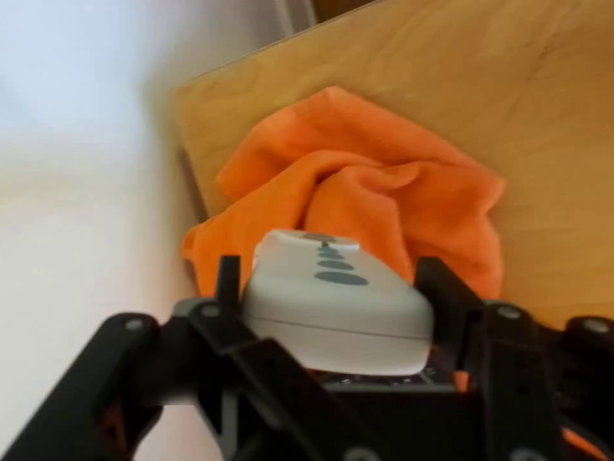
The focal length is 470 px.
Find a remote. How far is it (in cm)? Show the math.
Location: (339, 313)
Edge pixels: (245, 289), (433, 322)
Size in the image = sqrt((433 - 245)**2 + (322 - 289)**2) = 191 px
Real size ~ 5.7 cm
Distance from the camera = focal length * real size / size in the image = 470 * 5.7 / 191 = 14.0 cm
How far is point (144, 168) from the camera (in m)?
0.507
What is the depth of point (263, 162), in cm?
43.2
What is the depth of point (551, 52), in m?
0.329
